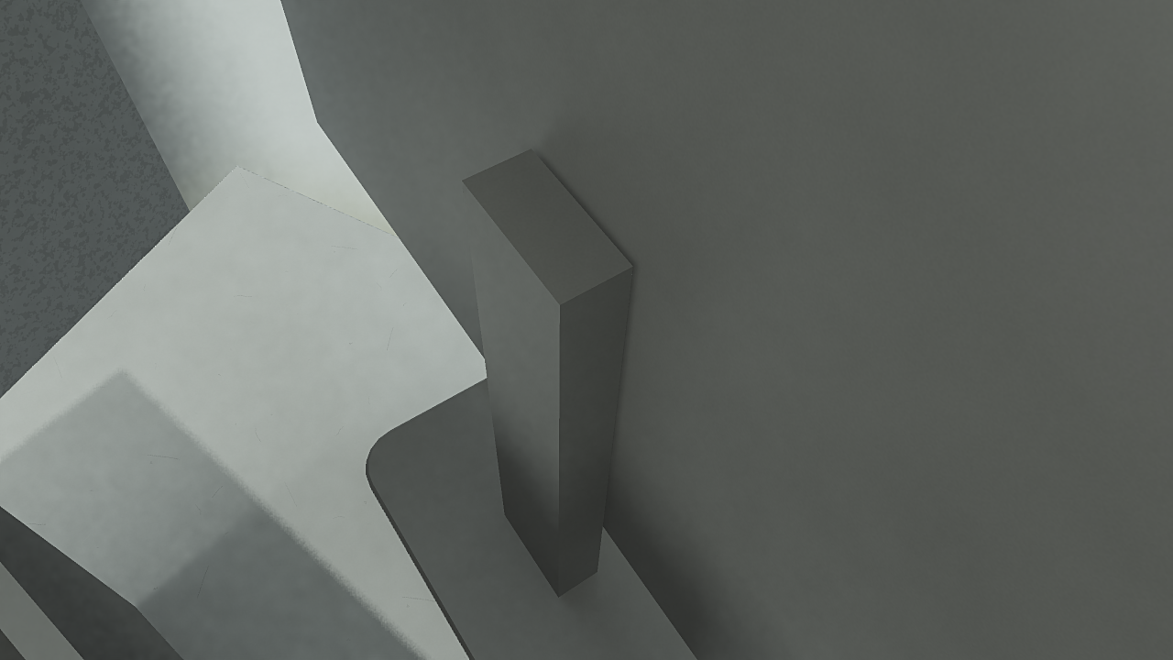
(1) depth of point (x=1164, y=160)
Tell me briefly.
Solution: The camera depth at point (x=1164, y=160) is 11.1cm.
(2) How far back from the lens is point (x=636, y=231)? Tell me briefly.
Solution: From the lens, point (x=636, y=231) is about 24.8cm away.
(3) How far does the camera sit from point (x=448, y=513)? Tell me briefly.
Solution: The distance between the lens and point (x=448, y=513) is 49.8cm.
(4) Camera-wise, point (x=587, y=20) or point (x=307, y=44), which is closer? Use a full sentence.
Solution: Comparing how far point (x=587, y=20) and point (x=307, y=44) are from the camera, the nearer is point (x=587, y=20).
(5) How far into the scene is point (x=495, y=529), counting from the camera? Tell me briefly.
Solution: From the viewpoint of this photo, point (x=495, y=529) is 49.4cm away.
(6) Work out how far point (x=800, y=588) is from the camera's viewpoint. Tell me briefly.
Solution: Measured from the camera, point (x=800, y=588) is 26.6cm away.
